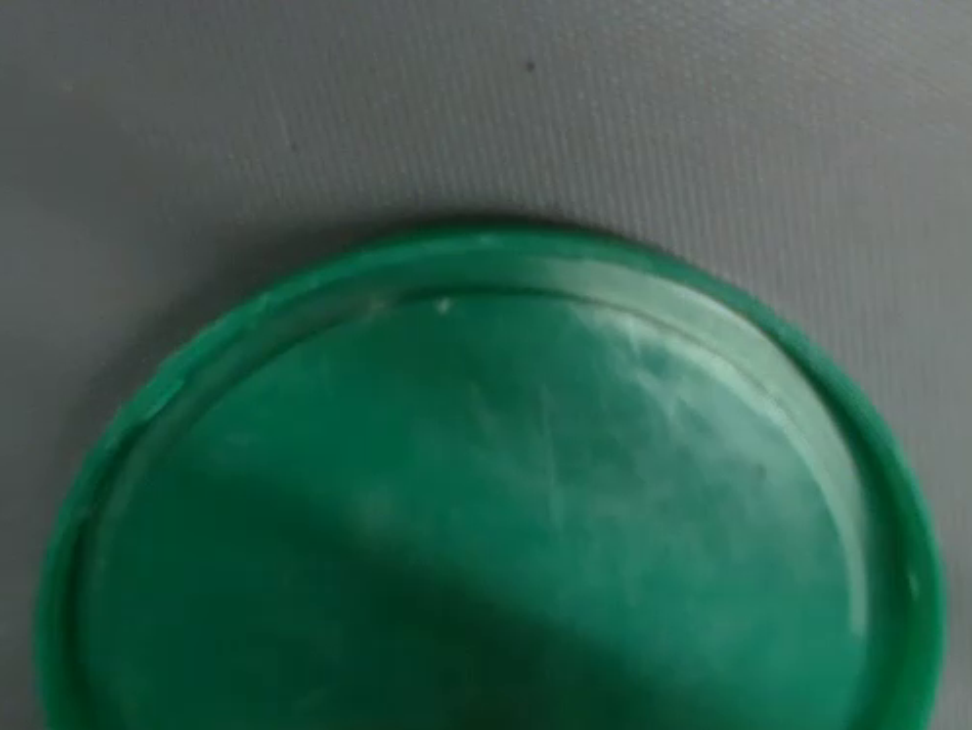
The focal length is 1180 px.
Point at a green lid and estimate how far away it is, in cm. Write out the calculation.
Position in the image: (501, 511)
Opposite edges: (40, 606), (930, 529)
Span in pixels = √((930 − 40)² + (606 − 529)²) = 893 px
True span ≈ 8.8 cm
Depth = focal length × true span ÷ span in pixels = 1180 × 8.8 ÷ 893 = 11.6 cm
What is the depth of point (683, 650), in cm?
12.4
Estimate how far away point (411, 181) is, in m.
0.109
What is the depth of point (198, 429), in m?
0.114
